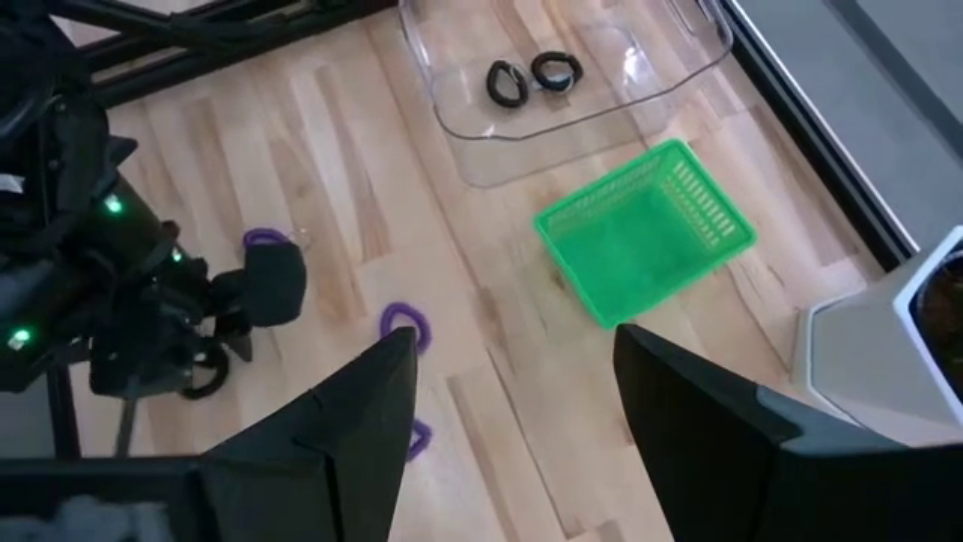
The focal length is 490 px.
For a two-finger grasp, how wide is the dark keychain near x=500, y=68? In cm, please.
4.2 centimeters, roughly.
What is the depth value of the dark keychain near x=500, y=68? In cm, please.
Depth: 51.8 centimeters.
